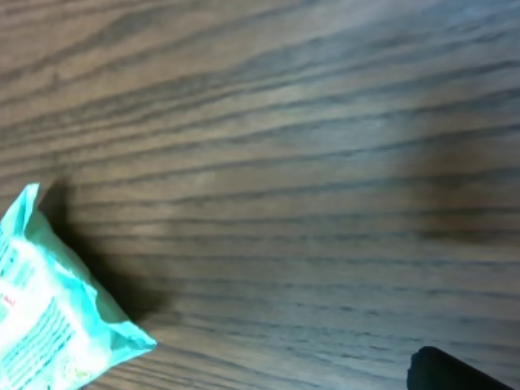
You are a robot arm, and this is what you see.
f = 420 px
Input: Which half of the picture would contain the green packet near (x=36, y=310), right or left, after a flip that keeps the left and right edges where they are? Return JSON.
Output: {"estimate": "left"}
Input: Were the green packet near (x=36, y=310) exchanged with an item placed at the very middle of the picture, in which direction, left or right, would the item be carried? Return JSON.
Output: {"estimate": "left"}
